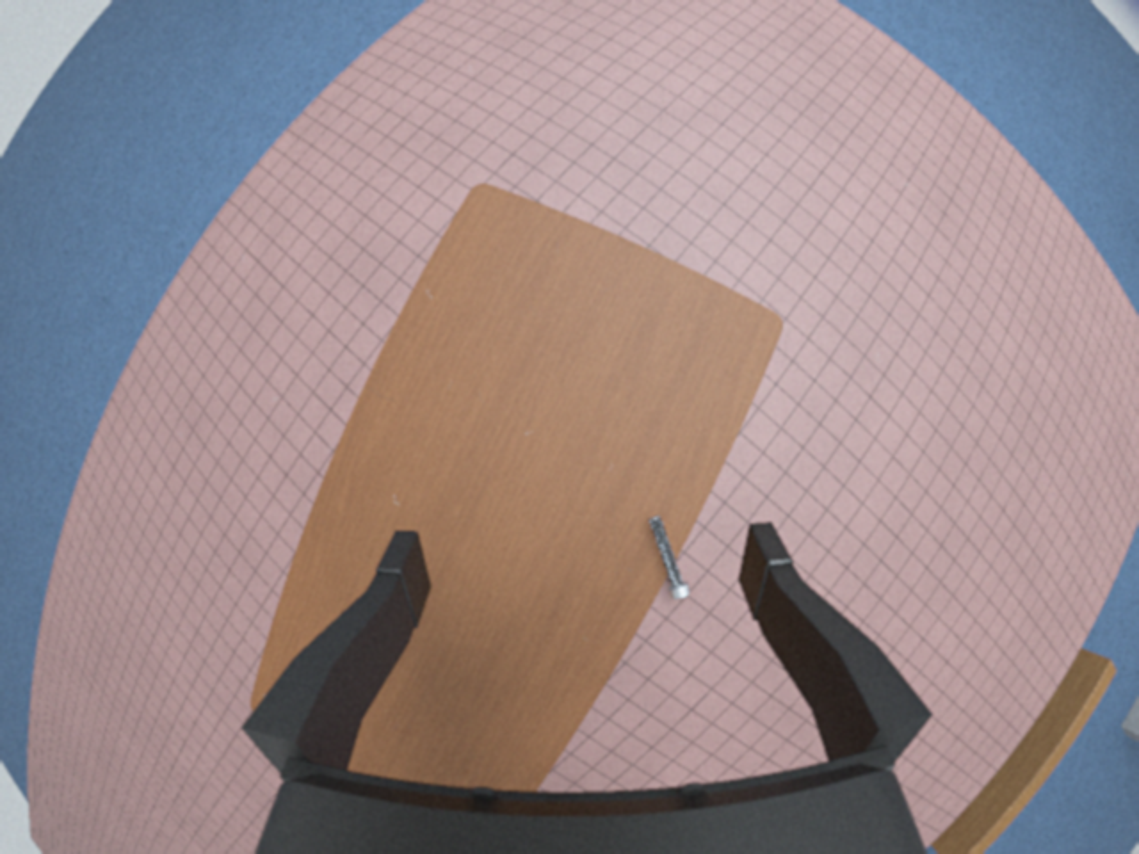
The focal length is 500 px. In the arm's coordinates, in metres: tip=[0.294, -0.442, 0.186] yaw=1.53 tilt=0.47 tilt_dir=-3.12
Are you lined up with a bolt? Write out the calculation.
Bolt: pixel (670, 559)
Where the gripper would land: (591, 506)
Error right in the image ≈ 0.045 m
Error up in the image ≈ -0.032 m
Image right, in the arm's axes = (cos(yaw), sin(yaw)) = (cos(1.53), sin(1.53)) = (0.041, 0.999)
Image up, in the arm's axes = (-sin(yaw), cos(yaw)) = (-0.999, 0.041)
Move = error right · image right + error up · image up = 0.045 · (0.041, 0.999) + (-0.032) · (-0.999, 0.041) = (0.034, 0.044) m
Target = tip + move = (0.294, -0.442) + (0.034, 0.044) = (0.328, -0.398) m
Distance to move = √(0.034² + 0.044²) = 0.056 m
Lined up (within 0.02 m)? 0.056 ≥ 0.02, so no
